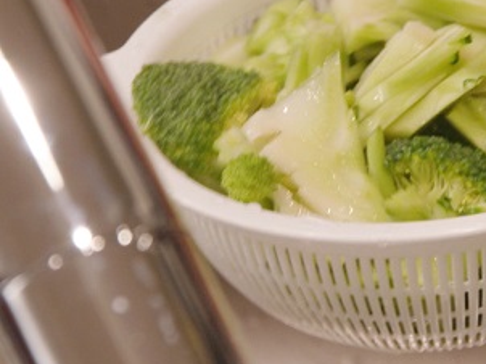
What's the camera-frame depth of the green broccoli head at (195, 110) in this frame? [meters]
I'd say 0.505 meters.
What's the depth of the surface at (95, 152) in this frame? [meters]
I'd say 0.297 meters.
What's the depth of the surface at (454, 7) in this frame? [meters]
I'd say 0.536 meters.
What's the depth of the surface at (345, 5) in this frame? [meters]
I'd say 0.561 meters.
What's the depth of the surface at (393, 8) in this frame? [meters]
I'd say 0.560 meters.
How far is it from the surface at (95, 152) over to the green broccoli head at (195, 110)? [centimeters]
Close to 20.9 centimeters.
